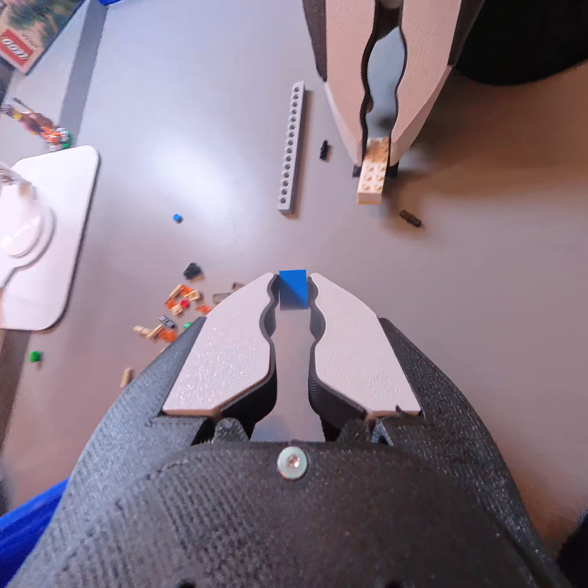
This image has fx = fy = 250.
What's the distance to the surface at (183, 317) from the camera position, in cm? I'd estimate 22.2 centimetres.
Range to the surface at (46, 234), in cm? I'd estimate 28.5 centimetres.
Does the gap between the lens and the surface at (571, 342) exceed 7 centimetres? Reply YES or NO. YES.
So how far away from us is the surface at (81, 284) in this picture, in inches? It's about 10.4 inches away.
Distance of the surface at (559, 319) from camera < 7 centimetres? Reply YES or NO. NO.
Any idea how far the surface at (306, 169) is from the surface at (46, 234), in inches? Straight line: 12.1 inches.
